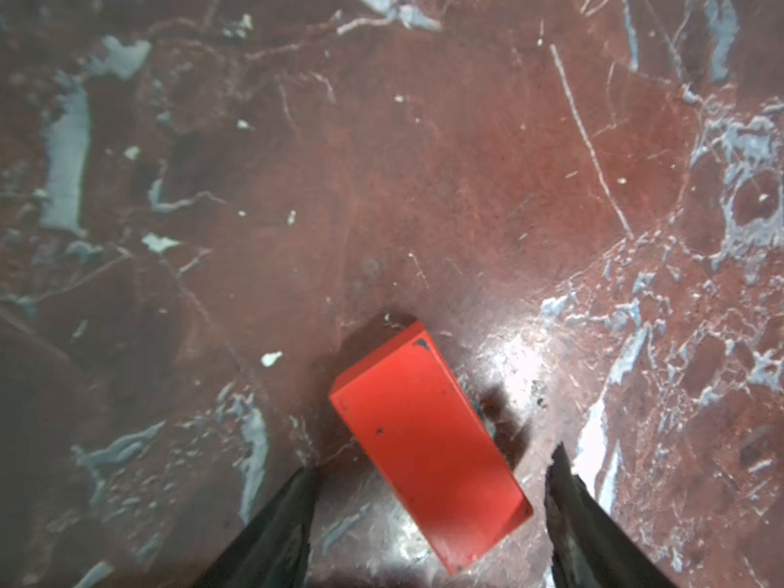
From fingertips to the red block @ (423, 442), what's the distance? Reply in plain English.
Straight-line range from the fingertips to the red block @ (423, 442): 0.6 in.
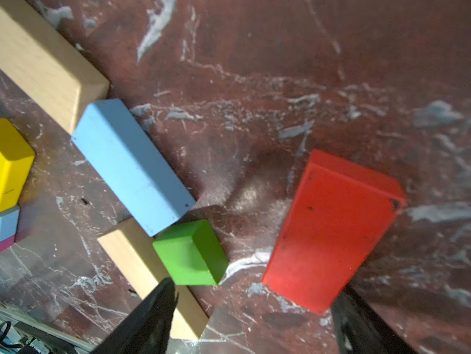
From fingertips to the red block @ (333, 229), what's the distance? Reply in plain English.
Straight-line range from the fingertips to the red block @ (333, 229): 2.0 in.
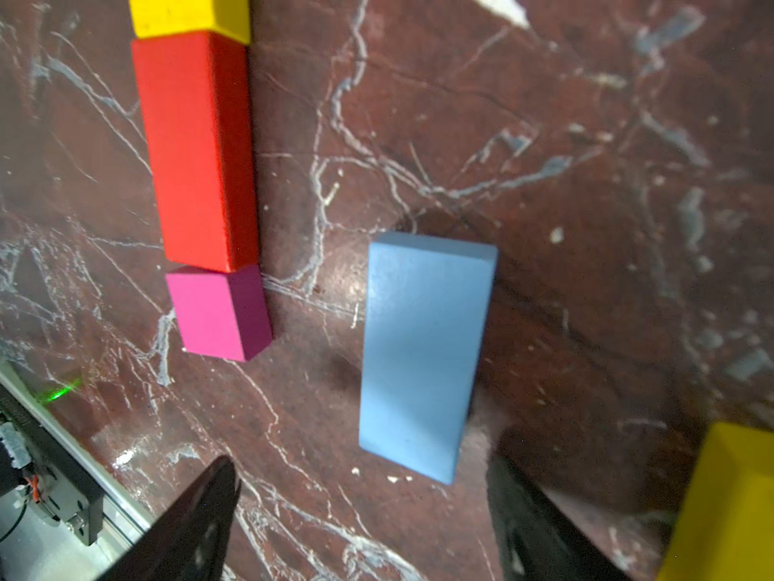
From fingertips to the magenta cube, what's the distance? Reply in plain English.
Straight-line range from the fingertips to the magenta cube: 2.6 in.
